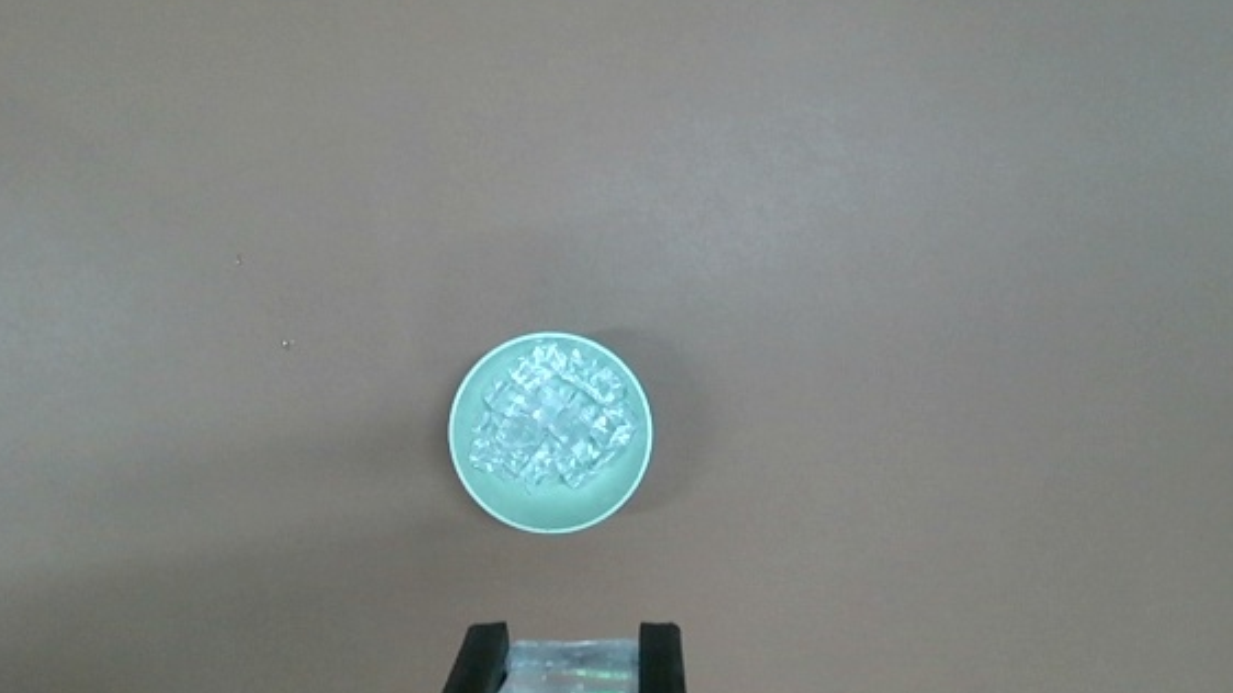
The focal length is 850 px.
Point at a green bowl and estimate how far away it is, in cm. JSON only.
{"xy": [551, 509], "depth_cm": 58.4}
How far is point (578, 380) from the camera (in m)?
0.582
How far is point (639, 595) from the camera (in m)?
0.622
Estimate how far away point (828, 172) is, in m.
0.601
